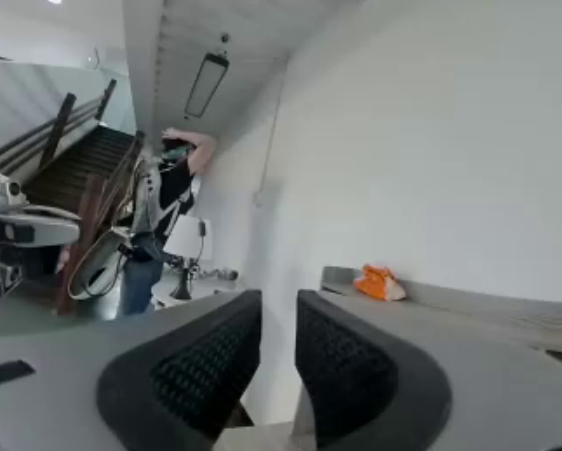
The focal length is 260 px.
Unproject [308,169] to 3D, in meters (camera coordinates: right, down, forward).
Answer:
(0.147, -0.290, 1.351)

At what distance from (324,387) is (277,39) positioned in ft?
7.37

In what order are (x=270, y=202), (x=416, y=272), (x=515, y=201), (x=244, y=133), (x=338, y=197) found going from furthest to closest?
(x=244, y=133), (x=270, y=202), (x=338, y=197), (x=416, y=272), (x=515, y=201)

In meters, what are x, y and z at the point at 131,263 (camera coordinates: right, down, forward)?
(-0.818, 0.236, 1.362)

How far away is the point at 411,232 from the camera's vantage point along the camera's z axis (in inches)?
29.11

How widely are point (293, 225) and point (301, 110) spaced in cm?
74.6

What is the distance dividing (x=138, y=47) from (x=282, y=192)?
1.83 m

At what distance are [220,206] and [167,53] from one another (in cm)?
172.8

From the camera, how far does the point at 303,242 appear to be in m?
1.27

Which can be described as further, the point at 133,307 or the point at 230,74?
the point at 230,74

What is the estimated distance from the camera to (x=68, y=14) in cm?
214.2

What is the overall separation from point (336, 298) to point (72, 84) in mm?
5542

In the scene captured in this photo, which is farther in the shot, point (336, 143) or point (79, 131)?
point (79, 131)

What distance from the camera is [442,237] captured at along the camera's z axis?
0.65 m

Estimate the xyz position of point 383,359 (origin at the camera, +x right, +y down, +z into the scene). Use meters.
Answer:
(0.029, 0.039, 0.071)

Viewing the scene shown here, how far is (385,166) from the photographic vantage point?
0.87 meters

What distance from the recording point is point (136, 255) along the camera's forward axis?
1354 millimetres

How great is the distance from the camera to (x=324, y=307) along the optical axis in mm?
101

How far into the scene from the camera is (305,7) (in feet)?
4.56

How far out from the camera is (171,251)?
42.46 inches

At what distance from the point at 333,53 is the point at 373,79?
1.698 ft

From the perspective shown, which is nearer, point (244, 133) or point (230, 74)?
point (230, 74)

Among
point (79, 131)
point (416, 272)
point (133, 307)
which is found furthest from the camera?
point (79, 131)
